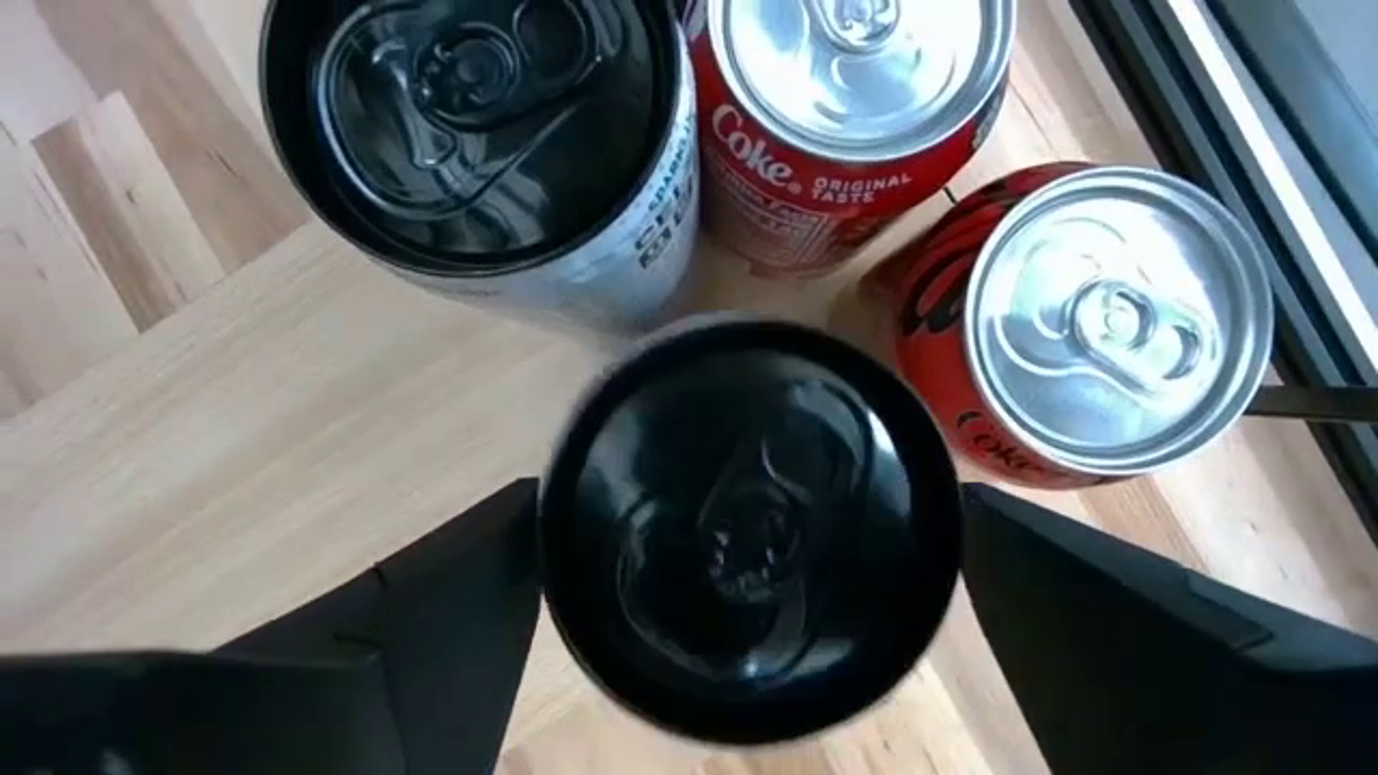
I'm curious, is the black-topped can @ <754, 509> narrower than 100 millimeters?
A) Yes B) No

A

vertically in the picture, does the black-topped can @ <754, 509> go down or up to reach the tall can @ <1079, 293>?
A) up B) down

A

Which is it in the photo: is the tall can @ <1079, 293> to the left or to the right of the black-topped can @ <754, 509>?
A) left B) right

B

